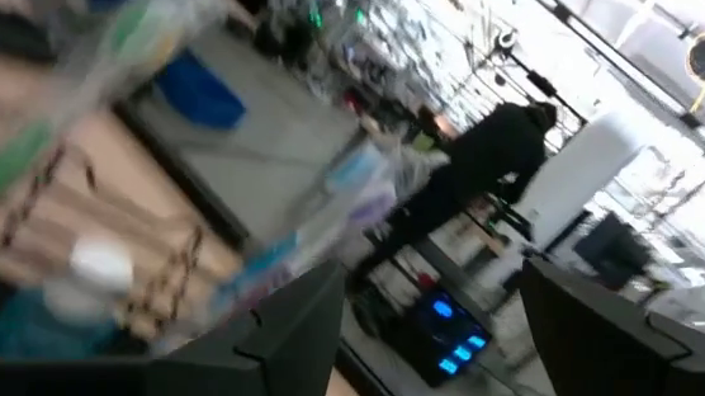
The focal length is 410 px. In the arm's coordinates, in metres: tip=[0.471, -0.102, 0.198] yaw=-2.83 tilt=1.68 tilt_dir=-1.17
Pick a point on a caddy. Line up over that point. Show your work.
Caddy: at (61, 227)
Going straight down, the gripper lands: below the picture
Gap right in the picture: about -0.167 m
Gap up in the picture: about 0.174 m
Picture right, in the arm's axes = (cos(yaw), sin(yaw)) = (cos(-2.83), sin(-2.83)) = (-0.952, -0.307)
Picture up, in the arm's axes = (-sin(yaw), cos(yaw)) = (0.307, -0.952)
Move = gap right * picture right + gap up * picture up = -0.167 * (-0.952, -0.307) + 0.174 * (0.307, -0.952) = (0.212, -0.114) m
Target = tip + move = (0.471, -0.102) + (0.212, -0.114) = (0.683, -0.216) m
Distance to move = sqrt(0.212^2 + (-0.114)^2) = 0.241 m
Lined up before the move (within 0.02 m)? 0.241 >= 0.02, so no
